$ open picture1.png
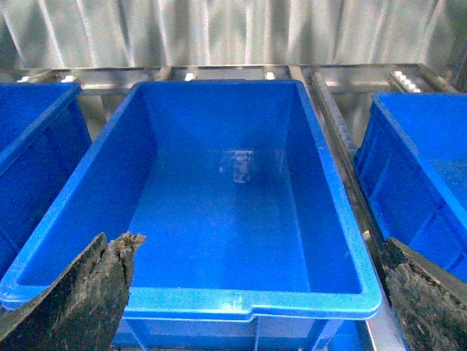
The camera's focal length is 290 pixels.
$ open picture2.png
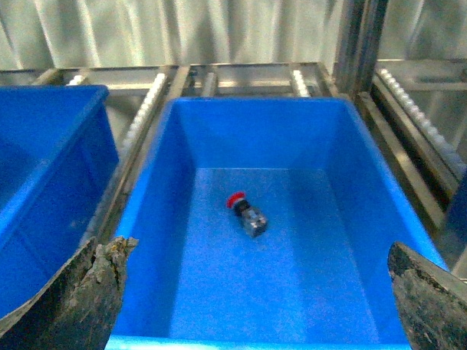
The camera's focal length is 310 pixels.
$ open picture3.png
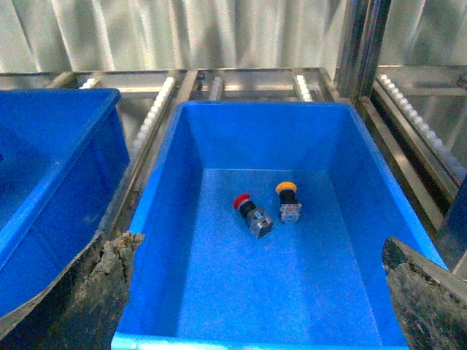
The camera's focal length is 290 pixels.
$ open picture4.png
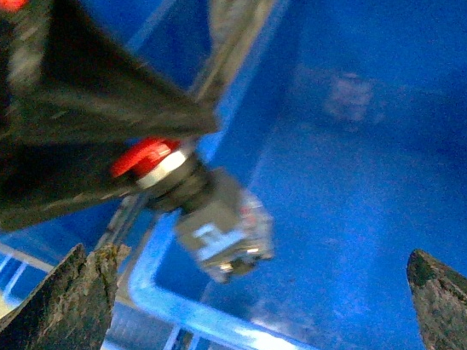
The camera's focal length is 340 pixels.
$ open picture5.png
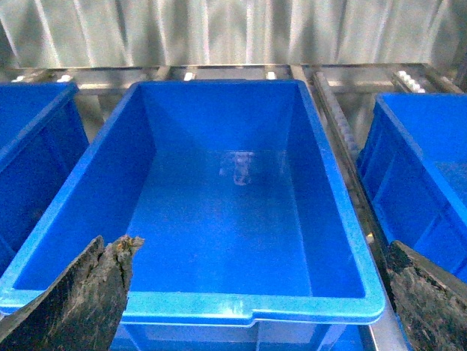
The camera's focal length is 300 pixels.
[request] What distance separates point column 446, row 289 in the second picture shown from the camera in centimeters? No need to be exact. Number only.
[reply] 7
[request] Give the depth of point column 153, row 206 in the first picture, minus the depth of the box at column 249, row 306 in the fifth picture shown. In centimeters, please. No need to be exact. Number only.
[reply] 34
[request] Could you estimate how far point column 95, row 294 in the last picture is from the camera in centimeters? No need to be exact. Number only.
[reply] 8
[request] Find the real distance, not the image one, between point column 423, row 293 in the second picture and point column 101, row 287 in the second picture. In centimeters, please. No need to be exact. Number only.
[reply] 9
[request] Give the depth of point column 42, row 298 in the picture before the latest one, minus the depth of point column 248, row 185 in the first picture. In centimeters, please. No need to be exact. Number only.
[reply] -56
